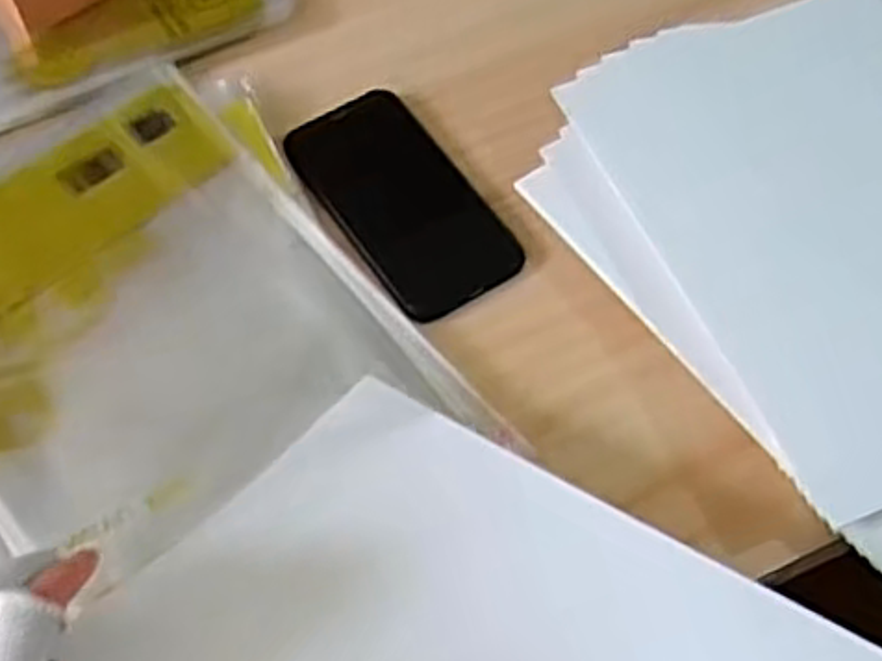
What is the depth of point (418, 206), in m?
0.614
